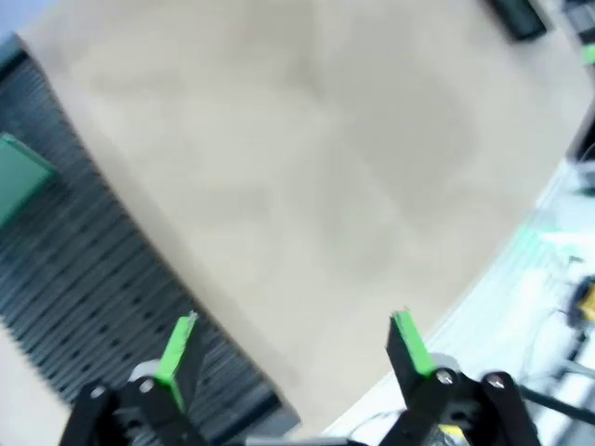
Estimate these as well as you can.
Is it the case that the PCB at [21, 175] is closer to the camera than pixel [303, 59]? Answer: yes
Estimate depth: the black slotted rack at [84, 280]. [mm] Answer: It's 244 mm away.
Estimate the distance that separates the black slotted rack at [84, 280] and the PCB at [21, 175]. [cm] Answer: They're about 10.4 cm apart.
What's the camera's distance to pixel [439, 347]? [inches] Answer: It's roughly 21.1 in from the lens.
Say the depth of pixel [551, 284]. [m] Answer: Looks like 0.606 m.
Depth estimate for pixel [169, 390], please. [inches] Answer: Maybe 3.5 in.
